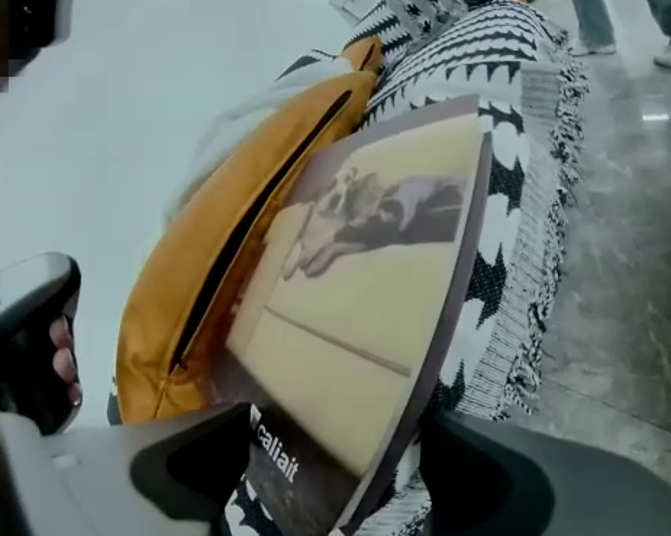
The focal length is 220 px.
[INFO] sensor-to-point (328, 122) distance: 0.242 m.
[INFO] point (271, 338) camera distance: 0.115 m.
[INFO] point-to-point distance point (290, 147)–point (452, 397): 0.250 m.
[INFO] depth reading for point (241, 245): 0.175 m.
[INFO] farther target (point (452, 397), point (219, 286)): Point (219, 286).
[INFO] more remote of point (290, 147) and point (487, 294): Point (290, 147).
[INFO] point (328, 122) to point (487, 294) straight line: 0.248 m.
